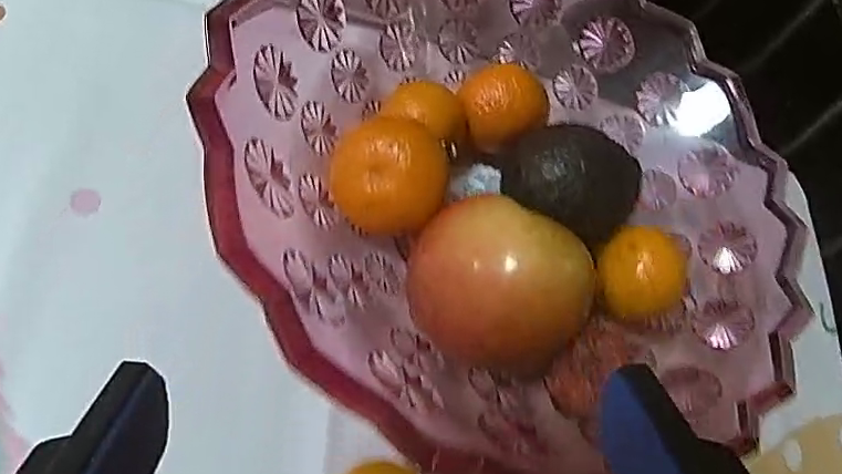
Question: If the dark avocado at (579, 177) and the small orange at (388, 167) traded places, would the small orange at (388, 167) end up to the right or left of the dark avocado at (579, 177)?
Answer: right

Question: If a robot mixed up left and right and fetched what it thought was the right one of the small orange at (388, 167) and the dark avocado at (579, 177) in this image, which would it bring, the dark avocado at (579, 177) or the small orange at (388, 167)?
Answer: the small orange

